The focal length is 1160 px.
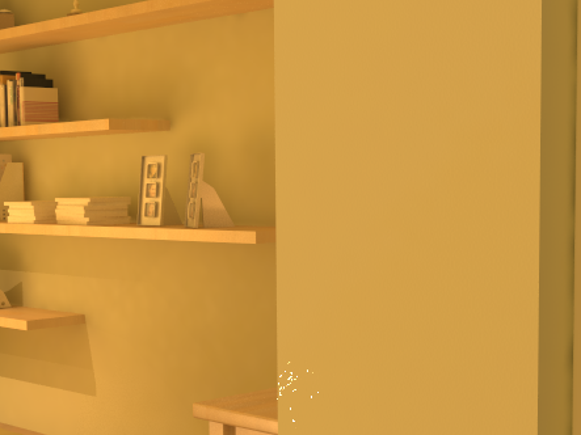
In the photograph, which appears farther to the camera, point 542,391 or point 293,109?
point 293,109

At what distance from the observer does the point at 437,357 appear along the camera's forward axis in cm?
121

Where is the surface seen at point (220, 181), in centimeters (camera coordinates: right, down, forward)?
(-26, -13, 431)

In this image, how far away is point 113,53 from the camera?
15.5ft

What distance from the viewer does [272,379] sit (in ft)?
13.7

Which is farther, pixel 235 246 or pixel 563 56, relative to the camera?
pixel 235 246

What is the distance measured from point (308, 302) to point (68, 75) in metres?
3.80

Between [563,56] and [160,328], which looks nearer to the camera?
[563,56]

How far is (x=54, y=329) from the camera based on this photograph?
508 centimetres

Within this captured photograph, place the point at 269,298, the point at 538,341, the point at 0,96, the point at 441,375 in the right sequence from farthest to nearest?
the point at 0,96, the point at 269,298, the point at 441,375, the point at 538,341

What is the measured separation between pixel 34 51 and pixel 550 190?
167 inches

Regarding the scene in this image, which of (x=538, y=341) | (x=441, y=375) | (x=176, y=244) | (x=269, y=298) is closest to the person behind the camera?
(x=538, y=341)

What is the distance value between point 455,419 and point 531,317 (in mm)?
140

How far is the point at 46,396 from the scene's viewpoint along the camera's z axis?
514 centimetres

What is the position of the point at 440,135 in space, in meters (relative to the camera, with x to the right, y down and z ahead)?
(0.15, -0.08, 1.20)

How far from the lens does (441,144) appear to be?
47.2 inches

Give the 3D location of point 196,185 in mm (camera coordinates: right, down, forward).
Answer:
(-333, -113, 4098)

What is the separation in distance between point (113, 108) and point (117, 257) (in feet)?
2.01

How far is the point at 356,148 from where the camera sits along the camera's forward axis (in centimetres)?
127

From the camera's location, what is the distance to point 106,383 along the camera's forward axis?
483 cm

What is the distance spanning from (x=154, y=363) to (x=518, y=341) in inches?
141

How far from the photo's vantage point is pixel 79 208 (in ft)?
14.6

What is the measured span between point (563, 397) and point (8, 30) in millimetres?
3926
